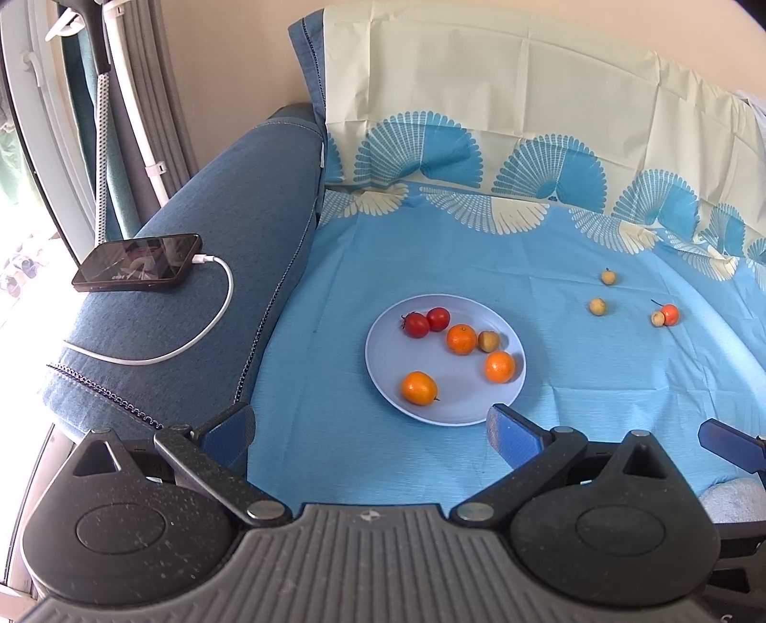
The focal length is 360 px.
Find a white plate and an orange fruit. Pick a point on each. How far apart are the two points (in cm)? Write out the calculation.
White plate: pixel (392, 355), depth ≈ 43.6 cm
Orange fruit: pixel (461, 338), depth ≈ 42.7 cm
Offset in the image plane ≈ 8.7 cm
Depth offset = 43.6 − 42.7 = 0.9 cm
Total distance = √(offset in the image plane² + depth offset²) = √(8.7² + 0.9²) = 8.7 cm
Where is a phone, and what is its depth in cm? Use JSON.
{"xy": [155, 262], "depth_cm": 30.9}
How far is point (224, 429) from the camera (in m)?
0.108
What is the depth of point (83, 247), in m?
0.786
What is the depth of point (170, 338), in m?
0.282
